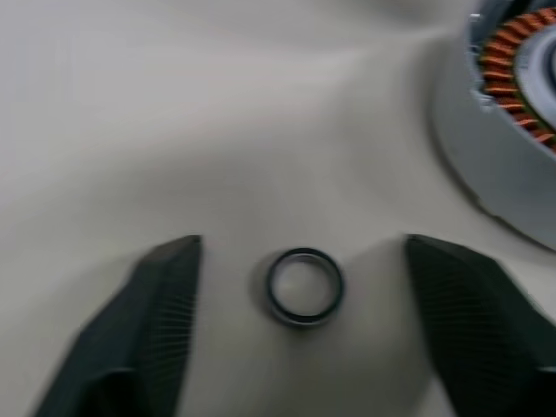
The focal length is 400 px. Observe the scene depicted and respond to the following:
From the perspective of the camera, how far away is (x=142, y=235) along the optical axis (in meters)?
0.11

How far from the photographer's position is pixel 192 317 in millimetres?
92

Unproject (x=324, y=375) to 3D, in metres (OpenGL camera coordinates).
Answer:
(0.010, -0.038, -0.088)

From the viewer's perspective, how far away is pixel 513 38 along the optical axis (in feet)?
0.39

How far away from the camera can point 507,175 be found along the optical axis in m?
0.10

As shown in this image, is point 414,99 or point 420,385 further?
point 414,99

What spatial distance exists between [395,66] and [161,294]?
0.11 m

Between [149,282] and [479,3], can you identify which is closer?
[149,282]

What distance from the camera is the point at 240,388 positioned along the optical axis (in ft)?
0.28

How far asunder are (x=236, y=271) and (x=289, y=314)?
1.8cm

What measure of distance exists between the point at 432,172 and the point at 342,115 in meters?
0.03

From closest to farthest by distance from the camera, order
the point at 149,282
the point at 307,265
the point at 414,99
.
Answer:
the point at 149,282
the point at 307,265
the point at 414,99

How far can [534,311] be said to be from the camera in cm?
6.8

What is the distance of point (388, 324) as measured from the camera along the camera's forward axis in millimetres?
94

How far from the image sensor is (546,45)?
114 mm

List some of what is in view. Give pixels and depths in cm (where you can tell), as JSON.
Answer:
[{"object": "housing", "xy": [512, 124], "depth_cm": 9.1}, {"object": "tiny ring washer", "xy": [302, 287]}]

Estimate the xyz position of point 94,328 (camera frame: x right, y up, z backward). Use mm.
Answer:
(-30, -20, -64)

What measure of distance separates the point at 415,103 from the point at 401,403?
0.09 meters
